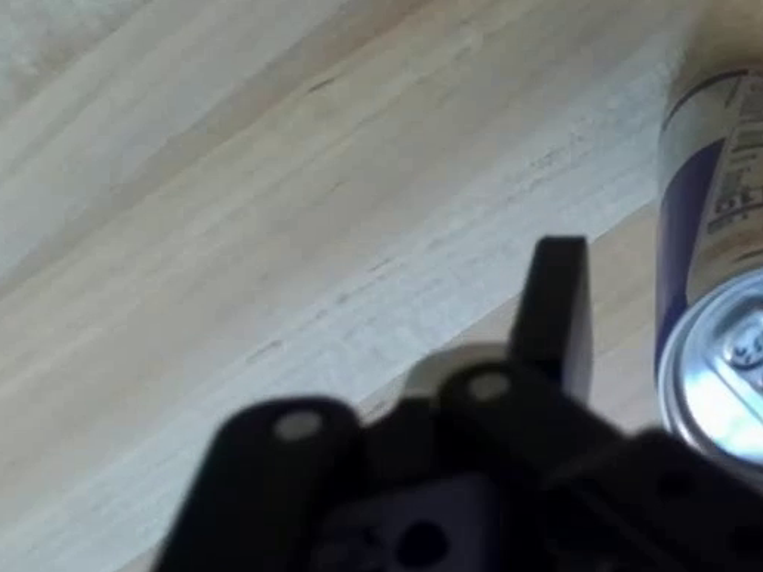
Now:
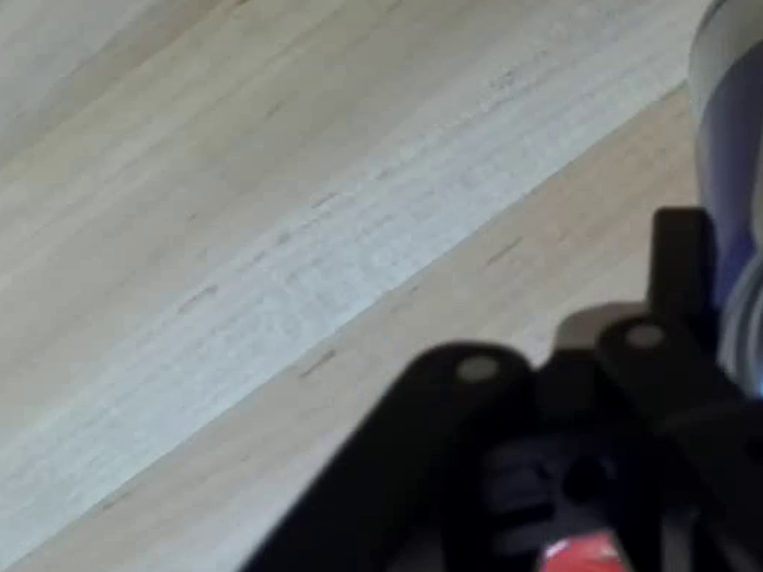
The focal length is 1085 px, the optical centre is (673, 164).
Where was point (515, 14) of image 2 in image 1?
[554, 103]
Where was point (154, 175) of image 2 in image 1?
[229, 240]
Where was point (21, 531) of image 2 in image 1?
[95, 558]
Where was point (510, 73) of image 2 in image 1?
[549, 155]
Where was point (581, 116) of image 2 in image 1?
[612, 193]
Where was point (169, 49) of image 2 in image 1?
[247, 130]
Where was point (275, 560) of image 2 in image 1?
on the gripper
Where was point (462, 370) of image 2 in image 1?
on the gripper
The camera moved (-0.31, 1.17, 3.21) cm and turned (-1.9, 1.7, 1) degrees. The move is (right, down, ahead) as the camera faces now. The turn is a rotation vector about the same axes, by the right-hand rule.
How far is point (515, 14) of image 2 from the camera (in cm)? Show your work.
Same point in image 1: (554, 103)
Lens distortion: small
With the camera's turn undone = (554, 103) rotated by (1.9, -1.7, -1) degrees = (520, 69)
Disparity in y = 69 − 14 = 55 px
Pixels from centre = 69 − 164 = -95 px
Depth = (focal length × move down − pixels from centre × move ahead) ÷ disparity = (1085 × 1.17 − (-95) × 3.21) ÷ 55 = (1269.45 − (-304.95)) ÷ 55 = 1574.4 ÷ 55 = 28.6 cm
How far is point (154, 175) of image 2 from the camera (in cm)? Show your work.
Same point in image 1: (229, 240)
Lens distortion: small
With the camera's turn undone = (229, 240) rotated by (1.9, -1.7, -1) degrees = (193, 213)
Disparity in x = 193 − 154 = 39 px
Pixels from centre = 193 − 673 = -480 px
Depth = (focal length × move right − pixels from centre × move ahead) ÷ disparity = (1085 × (-0.31) − (-480) × 3.21) ÷ 39 = (-336.35 − (-1540.8)) ÷ 39 = 1204.45 ÷ 39 = 30.9 cm
